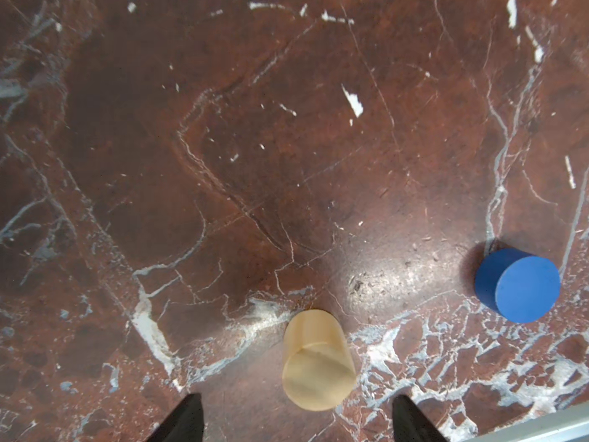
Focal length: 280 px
Prompt: If someone named the wrong side of the dark blue cylinder @ (517, 284) for the tan cylinder @ (318, 361) from the camera's view, which side would a correction say: right or left?
Response: Left.

Prompt: If the tan cylinder @ (318, 361) were in the middle of the frame, which direction, right or left, would the camera turn to put the dark blue cylinder @ (517, 284) there instead?
Response: Right.

